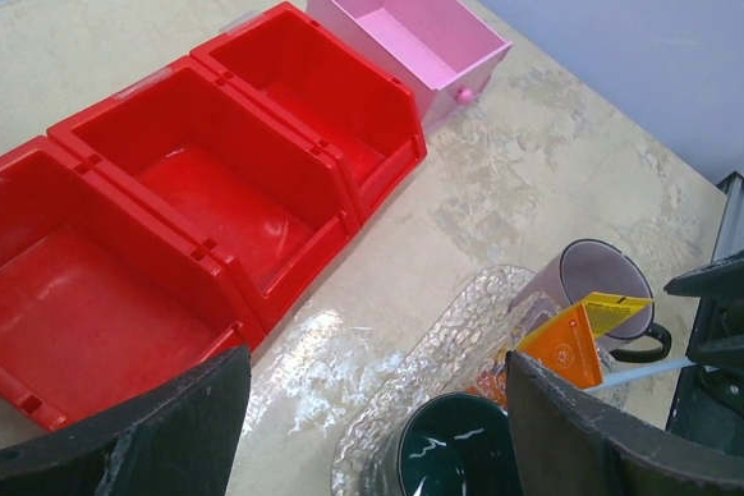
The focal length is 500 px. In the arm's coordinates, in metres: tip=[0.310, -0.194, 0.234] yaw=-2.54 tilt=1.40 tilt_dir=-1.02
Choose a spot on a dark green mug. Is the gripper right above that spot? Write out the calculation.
Dark green mug: pixel (441, 490)
Where the gripper would land: (287, 483)
Gap right in the image ≈ 0.106 m
Gap up in the image ≈ -0.001 m
Image right, in the arm's axes = (cos(yaw), sin(yaw)) = (cos(-2.54), sin(-2.54)) = (-0.824, -0.566)
Image up, in the arm's axes = (-sin(yaw), cos(yaw)) = (0.566, -0.824)
Move = gap right × image right + gap up × image up = 0.106 × (-0.824, -0.566) + (-0.001) × (0.566, -0.824) = (-0.088, -0.059) m
Target = tip + move = (0.310, -0.194) + (-0.088, -0.059) = (0.222, -0.253) m
Distance to move = √((-0.088)² + (-0.059)²) = 0.106 m
Lined up (within 0.02 m)? 0.106 ≥ 0.02, so no
